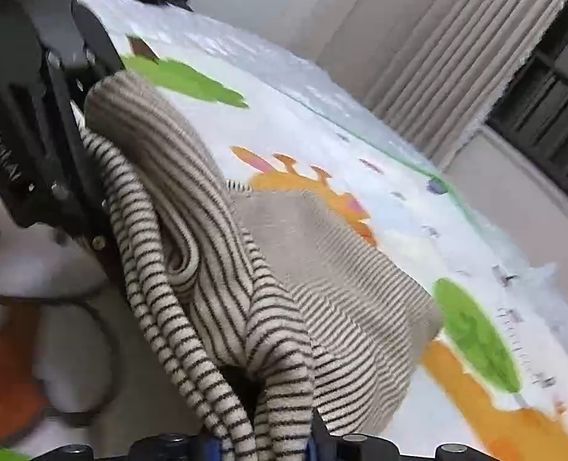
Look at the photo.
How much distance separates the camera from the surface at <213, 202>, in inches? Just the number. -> 5.5
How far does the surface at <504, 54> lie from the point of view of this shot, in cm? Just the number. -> 204.0
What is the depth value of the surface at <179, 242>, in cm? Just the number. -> 13.6
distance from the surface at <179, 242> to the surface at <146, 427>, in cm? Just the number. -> 9.5
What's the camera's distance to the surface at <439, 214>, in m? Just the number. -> 0.838
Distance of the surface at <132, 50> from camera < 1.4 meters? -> yes
